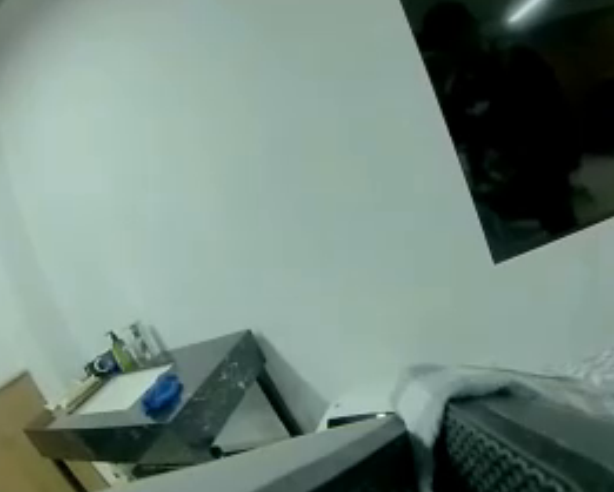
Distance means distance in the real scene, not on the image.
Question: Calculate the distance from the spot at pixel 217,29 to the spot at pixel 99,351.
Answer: 148 centimeters

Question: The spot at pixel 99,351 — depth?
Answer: 166 centimeters

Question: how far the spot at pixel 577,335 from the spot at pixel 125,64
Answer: 195 centimeters

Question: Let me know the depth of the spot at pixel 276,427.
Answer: 146 centimeters

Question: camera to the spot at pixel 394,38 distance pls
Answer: 94 centimeters

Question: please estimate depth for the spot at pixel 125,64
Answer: 126 centimeters

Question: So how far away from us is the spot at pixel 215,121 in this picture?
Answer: 119 centimeters

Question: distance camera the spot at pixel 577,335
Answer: 101 centimeters

